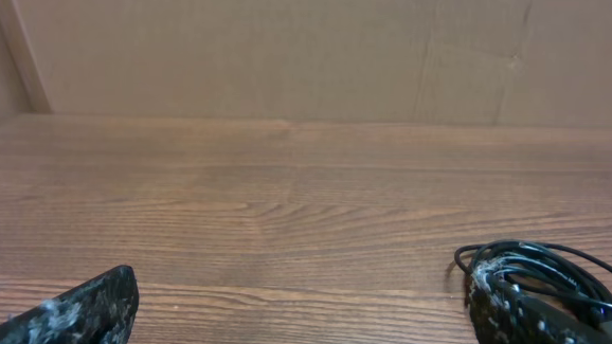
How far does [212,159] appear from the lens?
49.7 centimetres

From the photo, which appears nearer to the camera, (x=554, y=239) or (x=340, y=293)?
(x=340, y=293)

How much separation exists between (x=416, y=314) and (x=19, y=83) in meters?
0.74

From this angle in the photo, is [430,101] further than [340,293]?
Yes

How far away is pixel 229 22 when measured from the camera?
0.54 metres

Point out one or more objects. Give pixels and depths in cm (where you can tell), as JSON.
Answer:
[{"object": "cables", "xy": [547, 266]}, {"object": "brown cardboard wall", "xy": [286, 43], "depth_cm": 55.5}]

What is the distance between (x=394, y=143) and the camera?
0.54 m

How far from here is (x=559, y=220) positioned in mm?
381

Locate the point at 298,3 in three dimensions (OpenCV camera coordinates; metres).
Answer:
(-0.012, -0.260, 0.524)

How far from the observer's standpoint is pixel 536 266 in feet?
0.98

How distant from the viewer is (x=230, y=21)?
542 millimetres

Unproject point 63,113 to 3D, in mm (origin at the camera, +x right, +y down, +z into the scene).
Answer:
(-453, -109, 638)

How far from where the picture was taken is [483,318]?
0.294ft

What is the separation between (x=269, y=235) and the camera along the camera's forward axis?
36.0 centimetres

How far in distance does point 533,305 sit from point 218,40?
57.4 centimetres

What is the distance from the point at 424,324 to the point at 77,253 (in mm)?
324

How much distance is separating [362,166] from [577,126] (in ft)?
1.42

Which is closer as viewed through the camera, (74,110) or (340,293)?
(340,293)
